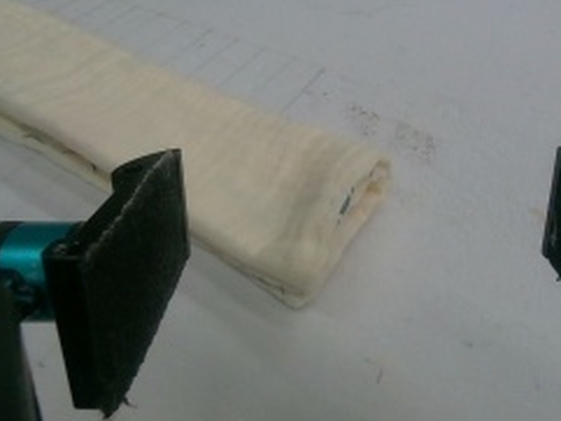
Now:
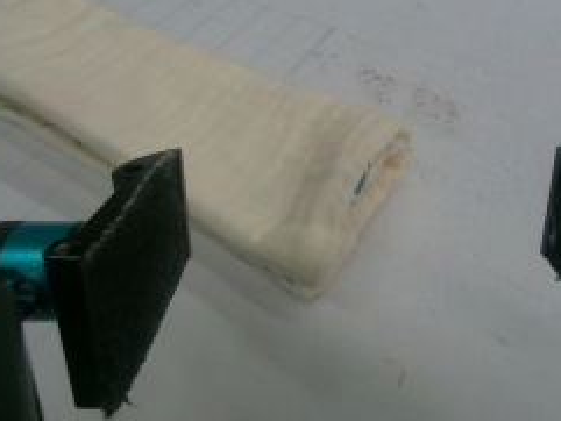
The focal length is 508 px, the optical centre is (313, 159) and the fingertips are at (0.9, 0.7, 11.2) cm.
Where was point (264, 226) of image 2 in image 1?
[261, 242]
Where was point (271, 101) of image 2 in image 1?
[268, 133]
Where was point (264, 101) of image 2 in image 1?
[261, 133]
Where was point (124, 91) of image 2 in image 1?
[137, 124]
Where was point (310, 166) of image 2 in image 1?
[302, 190]
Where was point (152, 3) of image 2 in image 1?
[160, 44]
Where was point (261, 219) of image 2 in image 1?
[259, 237]
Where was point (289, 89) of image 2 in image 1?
[284, 123]
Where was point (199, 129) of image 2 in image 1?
[203, 157]
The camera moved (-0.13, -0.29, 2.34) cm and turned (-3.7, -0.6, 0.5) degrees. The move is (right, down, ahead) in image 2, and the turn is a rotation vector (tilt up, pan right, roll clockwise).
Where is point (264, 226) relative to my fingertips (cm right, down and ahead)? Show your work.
Match in image 1: (261, 242)
Lens distortion: small
Without the rotation = (261, 242) rotated by (3.7, 0.6, -0.5) degrees = (267, 209)
Shift in y = 209 - 226 = -17 px
Pixels from centre = 209 - 159 = 50 px
Depth = (focal length * move down - pixels from centre * move ahead) / shift = (508 * (-0.29) - 50 * 2.34) / (-17) = (-147.32 - 117) / (-17) = -264.32 / (-17) = 15.5 cm
Right of the camera = (x - centre x) * depth / focal length = (264 - 313) * 15.5 / 508 = -1.5 cm
Down from the camera = (y - centre y) * depth / focal length = (226 - 159) * 15.5 / 508 = 2.0 cm
From the fingertips = (right, down, depth) - fingertips = (-1.5, 2.0, 15.5) - (0.9, 0.7, 11.2) = (-2.4, 1.3, 4.3) cm
Between the fingers? no
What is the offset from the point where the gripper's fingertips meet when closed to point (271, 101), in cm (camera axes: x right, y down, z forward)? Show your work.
Match in image 1: (268, 133)
Lens distortion: small
Without the rotation = (268, 133) rotated by (3.7, 0.6, -0.5) degrees = (273, 100)
Shift in x = 273 - 271 = 2 px, too small to triangulate
Depth ≈ 19.0 cm
Right of the camera = (x - centre x) * depth / focal length = (271 - 313) * 19.0 / 508 = -1.6 cm
Down from the camera = (y - centre y) * depth / focal length = (101 - 159) * 19.0 / 508 = -2.2 cm
From the fingertips = (right, down, depth) - fingertips = (-1.6, -2.2, 19.0) - (0.9, 0.7, 11.2) = (-2.5, -2.9, 7.8) cm
Between the fingers? no
